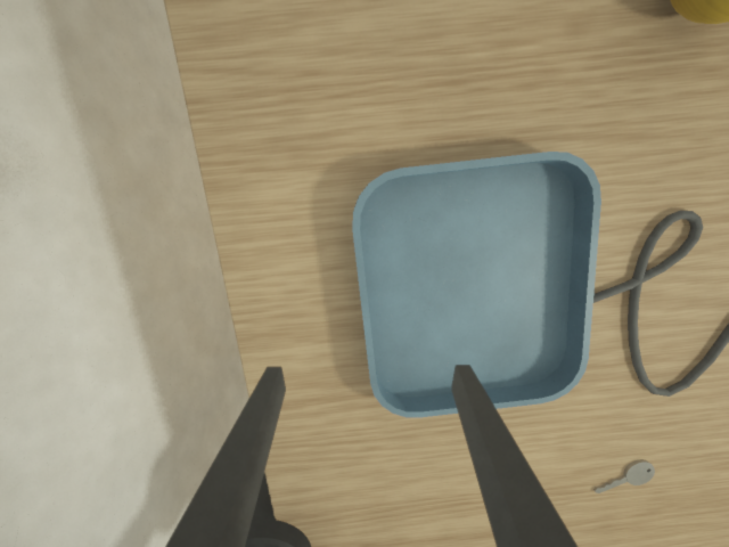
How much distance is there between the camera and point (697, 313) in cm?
26.5

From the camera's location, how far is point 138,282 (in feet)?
1.244

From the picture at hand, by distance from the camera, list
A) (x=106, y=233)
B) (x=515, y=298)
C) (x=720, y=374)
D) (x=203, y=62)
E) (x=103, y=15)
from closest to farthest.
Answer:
(x=203, y=62) < (x=515, y=298) < (x=720, y=374) < (x=106, y=233) < (x=103, y=15)

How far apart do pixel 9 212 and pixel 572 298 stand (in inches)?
17.96

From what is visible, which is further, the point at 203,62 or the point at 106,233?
the point at 106,233

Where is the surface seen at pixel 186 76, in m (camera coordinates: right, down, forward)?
(-0.121, -0.133, 0.209)

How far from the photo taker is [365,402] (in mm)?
277

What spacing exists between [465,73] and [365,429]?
29.8cm

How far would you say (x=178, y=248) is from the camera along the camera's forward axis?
469 millimetres

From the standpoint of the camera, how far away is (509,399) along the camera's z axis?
0.258 m

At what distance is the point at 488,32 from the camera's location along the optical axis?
0.209 meters

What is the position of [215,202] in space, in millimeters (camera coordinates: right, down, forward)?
(-111, -53, 230)

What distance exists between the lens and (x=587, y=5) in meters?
0.207

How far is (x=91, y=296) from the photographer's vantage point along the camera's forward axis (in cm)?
31.2

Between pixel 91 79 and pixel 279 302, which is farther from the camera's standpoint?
pixel 91 79

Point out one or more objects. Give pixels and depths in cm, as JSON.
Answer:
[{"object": "key", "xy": [631, 475], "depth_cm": 30.3}, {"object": "tray", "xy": [477, 278], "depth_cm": 24.8}]

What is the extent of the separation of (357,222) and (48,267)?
0.281m

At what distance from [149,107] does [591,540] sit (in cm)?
75.7
